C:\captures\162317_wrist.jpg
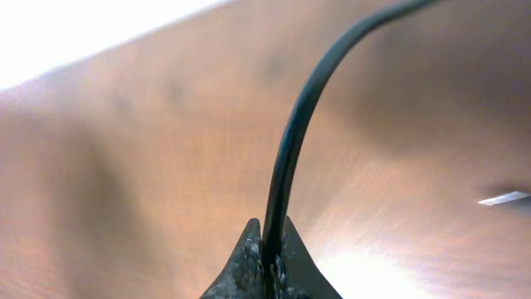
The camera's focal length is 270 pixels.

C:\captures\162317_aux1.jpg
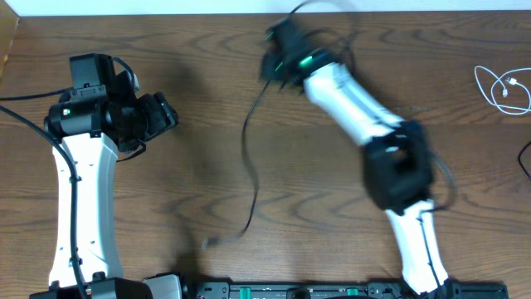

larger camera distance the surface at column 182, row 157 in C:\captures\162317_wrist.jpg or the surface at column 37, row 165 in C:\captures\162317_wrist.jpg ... The surface at column 37, row 165 in C:\captures\162317_wrist.jpg
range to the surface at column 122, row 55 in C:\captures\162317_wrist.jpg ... 26.8 centimeters
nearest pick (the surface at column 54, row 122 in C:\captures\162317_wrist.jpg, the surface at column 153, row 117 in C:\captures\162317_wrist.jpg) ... The surface at column 153, row 117 in C:\captures\162317_wrist.jpg
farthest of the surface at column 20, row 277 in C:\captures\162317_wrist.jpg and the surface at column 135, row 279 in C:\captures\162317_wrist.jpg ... The surface at column 20, row 277 in C:\captures\162317_wrist.jpg
